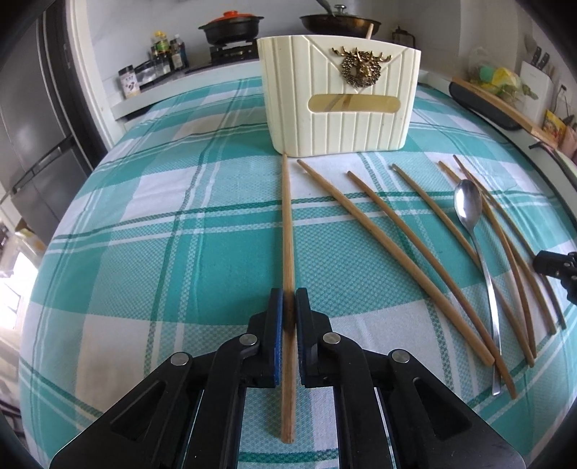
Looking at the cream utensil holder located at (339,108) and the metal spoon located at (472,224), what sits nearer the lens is the metal spoon.
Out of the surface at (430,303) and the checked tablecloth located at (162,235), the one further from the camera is the checked tablecloth located at (162,235).
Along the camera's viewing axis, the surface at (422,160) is 0.21 metres out.
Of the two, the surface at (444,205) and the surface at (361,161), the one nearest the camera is the surface at (444,205).
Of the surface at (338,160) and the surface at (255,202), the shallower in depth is the surface at (255,202).
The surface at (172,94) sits 0.48 metres from the camera.
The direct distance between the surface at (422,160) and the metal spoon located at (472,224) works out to 0.10 metres.
